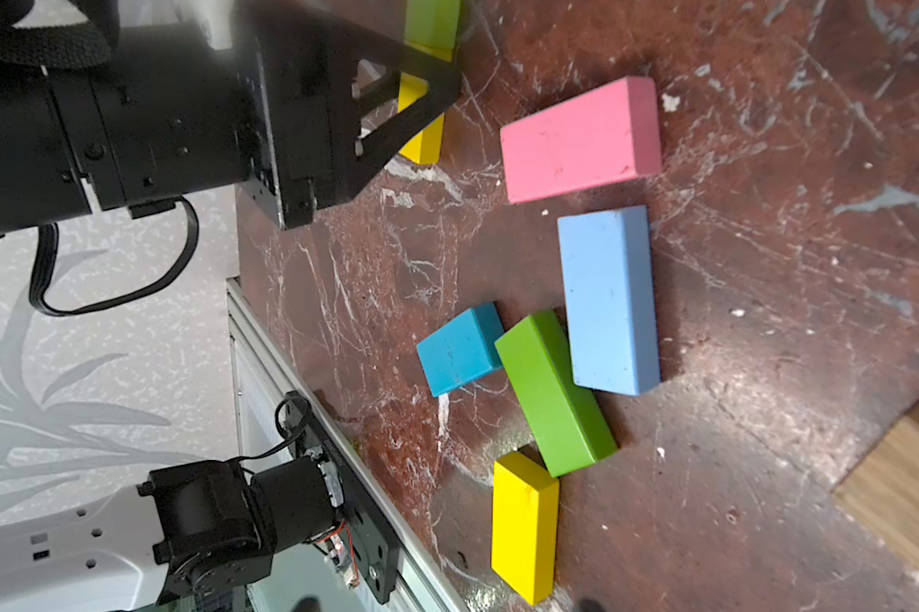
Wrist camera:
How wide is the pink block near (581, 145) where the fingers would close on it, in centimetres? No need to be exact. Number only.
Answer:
3
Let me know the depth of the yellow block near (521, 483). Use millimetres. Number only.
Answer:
247
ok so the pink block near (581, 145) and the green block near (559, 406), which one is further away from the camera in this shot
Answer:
green block
